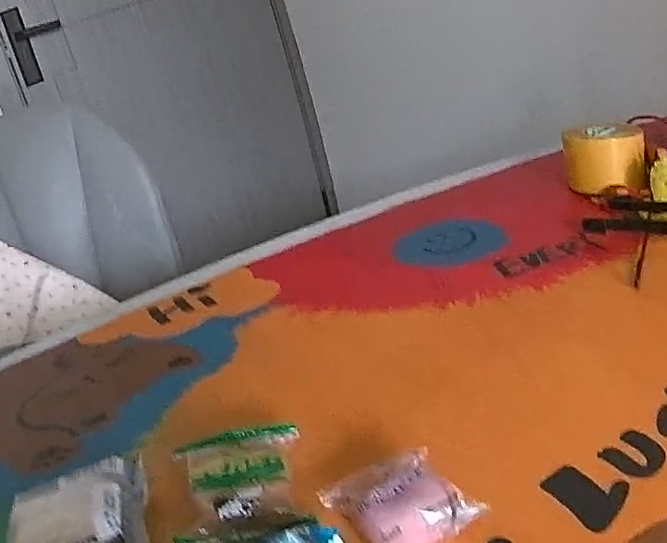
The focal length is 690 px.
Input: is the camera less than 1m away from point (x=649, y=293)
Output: yep
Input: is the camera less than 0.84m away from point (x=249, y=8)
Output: nope
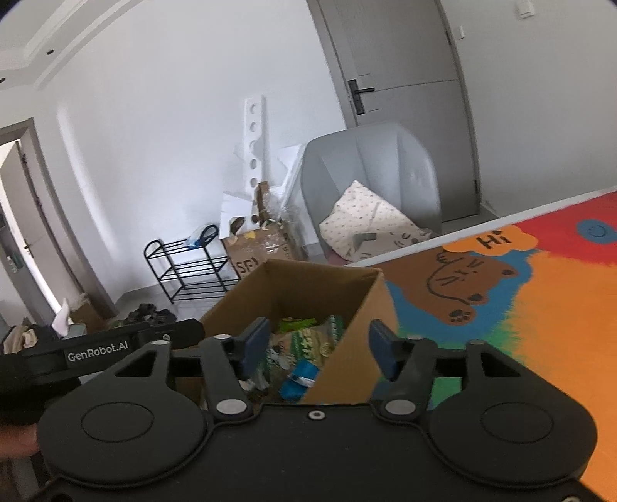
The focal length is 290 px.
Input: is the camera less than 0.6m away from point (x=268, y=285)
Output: yep
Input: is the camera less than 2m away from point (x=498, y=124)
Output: yep
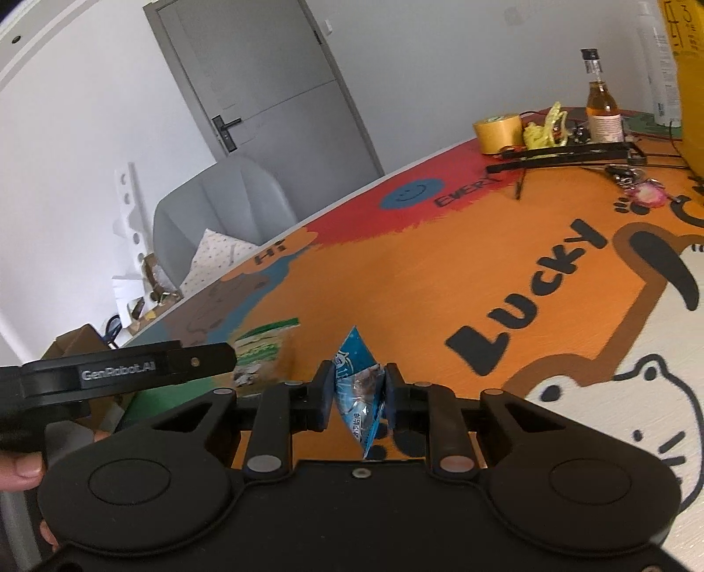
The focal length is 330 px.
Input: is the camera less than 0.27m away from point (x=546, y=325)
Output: yep
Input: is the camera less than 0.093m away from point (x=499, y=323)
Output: nope
